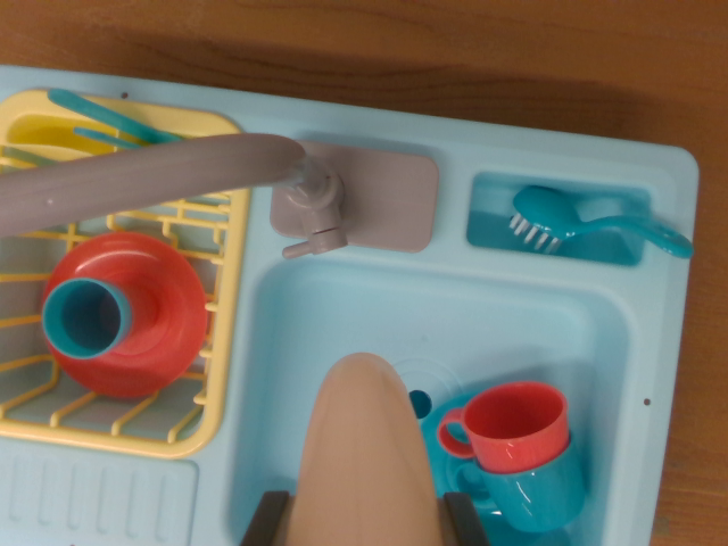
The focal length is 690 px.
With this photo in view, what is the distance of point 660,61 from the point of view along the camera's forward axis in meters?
0.459

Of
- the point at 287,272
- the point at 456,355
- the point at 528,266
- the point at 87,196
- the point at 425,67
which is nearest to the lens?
the point at 87,196

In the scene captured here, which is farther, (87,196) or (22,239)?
(22,239)

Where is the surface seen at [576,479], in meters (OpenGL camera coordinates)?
(0.116, -0.111, -0.391)

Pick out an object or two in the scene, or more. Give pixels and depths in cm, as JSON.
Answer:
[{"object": "light blue sink basin", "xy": [341, 319], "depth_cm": 43.2}, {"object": "red bowl", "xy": [154, 307], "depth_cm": 41.6}, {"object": "teal brush", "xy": [592, 228], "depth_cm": 37.0}, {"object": "teal cup", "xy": [540, 491], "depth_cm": 38.1}, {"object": "yellow dish rack", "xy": [216, 375], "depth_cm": 36.9}, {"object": "red cup", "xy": [518, 423], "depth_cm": 40.8}]

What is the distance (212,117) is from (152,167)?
171 mm

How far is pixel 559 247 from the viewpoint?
38.6cm

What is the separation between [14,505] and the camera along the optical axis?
1.259 ft

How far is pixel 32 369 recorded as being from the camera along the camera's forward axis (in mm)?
416

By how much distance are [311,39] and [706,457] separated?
1.256 ft

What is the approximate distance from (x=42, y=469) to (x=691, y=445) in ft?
1.314

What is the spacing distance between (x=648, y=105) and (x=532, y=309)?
0.160 meters

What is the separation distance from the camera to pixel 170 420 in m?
0.398

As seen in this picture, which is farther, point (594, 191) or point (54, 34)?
point (54, 34)

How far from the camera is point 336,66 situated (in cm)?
46.5

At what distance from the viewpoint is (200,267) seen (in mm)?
423

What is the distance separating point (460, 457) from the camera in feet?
1.363

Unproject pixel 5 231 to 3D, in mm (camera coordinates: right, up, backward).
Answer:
(-99, 13, -191)
